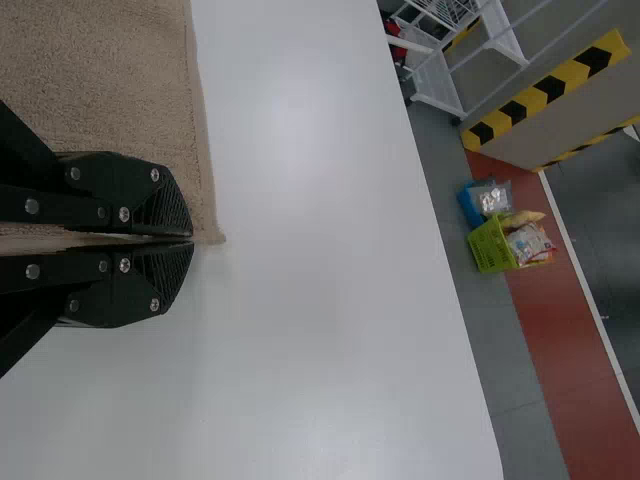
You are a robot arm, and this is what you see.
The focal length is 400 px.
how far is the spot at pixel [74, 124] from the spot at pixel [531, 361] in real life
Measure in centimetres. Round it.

202 centimetres

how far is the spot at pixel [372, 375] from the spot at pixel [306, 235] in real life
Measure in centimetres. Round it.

10 centimetres

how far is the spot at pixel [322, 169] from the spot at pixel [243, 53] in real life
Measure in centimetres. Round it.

11 centimetres

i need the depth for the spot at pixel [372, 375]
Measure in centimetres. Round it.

25 centimetres from the camera.

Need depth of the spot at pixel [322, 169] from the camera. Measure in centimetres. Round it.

29 centimetres or so.

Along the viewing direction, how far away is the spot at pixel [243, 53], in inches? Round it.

Looks like 12 inches.

